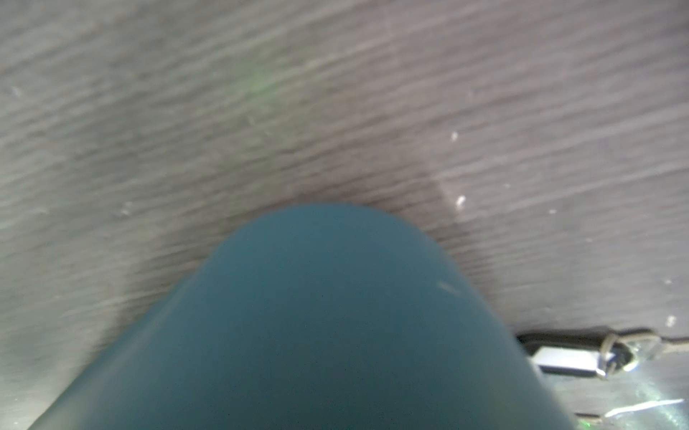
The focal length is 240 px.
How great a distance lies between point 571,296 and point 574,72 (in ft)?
0.227

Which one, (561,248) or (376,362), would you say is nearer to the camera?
(376,362)

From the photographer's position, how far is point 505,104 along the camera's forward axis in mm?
52

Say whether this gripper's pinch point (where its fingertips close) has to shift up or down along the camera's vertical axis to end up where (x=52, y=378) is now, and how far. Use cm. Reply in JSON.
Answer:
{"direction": "down", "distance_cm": 2.1}

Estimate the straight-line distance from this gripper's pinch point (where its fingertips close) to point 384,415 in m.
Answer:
0.053

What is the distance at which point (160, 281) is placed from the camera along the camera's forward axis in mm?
82

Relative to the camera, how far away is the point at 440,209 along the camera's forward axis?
66 mm

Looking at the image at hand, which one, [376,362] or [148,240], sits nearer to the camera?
[376,362]

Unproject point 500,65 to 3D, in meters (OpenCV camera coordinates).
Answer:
(0.034, -0.029, 0.049)

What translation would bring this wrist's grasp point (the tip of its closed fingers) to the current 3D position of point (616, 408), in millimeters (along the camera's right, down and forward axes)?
(142, 40, 26)

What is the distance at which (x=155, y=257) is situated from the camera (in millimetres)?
77

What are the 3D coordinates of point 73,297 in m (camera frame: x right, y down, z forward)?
(-0.093, 0.027, 0.085)

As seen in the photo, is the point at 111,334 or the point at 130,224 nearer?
the point at 130,224

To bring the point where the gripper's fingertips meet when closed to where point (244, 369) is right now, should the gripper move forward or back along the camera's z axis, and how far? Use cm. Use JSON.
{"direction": "back", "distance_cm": 4.3}

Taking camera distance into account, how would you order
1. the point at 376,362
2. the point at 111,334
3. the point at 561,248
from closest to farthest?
the point at 376,362 → the point at 561,248 → the point at 111,334

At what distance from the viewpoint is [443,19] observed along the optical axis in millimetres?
46

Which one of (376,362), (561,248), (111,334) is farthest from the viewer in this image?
(111,334)

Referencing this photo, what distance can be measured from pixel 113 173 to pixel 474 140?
91 millimetres

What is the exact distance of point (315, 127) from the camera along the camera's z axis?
5.6 cm

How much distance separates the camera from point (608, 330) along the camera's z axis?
90mm

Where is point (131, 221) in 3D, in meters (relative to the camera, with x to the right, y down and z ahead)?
(-0.060, 0.002, 0.071)

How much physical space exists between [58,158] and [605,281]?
16.2cm

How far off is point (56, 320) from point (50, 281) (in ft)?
0.069

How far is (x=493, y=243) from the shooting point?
71 mm

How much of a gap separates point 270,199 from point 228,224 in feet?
0.052

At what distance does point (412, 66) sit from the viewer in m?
0.050
